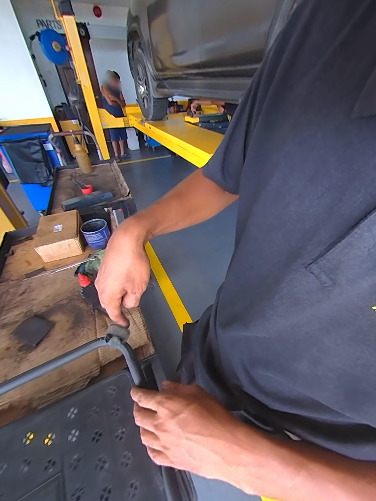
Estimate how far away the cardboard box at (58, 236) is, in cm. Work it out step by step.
Endpoints: (33, 244), (80, 233)
Actual size ≈ 20.9 cm
Apparent size = √((80 − 33)² + (244 − 233)²) = 48 px
Focal length ≈ 200 px
Distance from the camera = focal length × actual size / apparent size = 200 × 20.9 / 48 = 87.1 cm
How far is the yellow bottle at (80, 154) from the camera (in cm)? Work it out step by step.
Endpoints: (75, 131), (86, 173)
Actual size ≈ 31.8 cm
Apparent size = √((86 − 75)² + (173 − 131)²) = 43 px
Distance from the camera = focal length × actual size / apparent size = 200 × 31.8 / 43 = 147.9 cm
